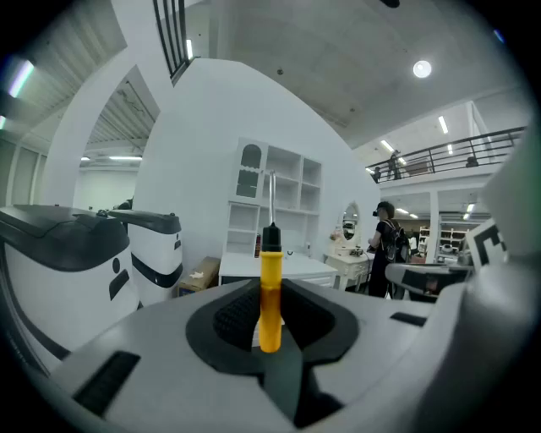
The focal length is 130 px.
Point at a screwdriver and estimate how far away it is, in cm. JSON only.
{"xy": [271, 291], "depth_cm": 9.9}
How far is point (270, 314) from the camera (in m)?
0.10
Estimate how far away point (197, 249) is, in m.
1.29
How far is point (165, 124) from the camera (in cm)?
114.3
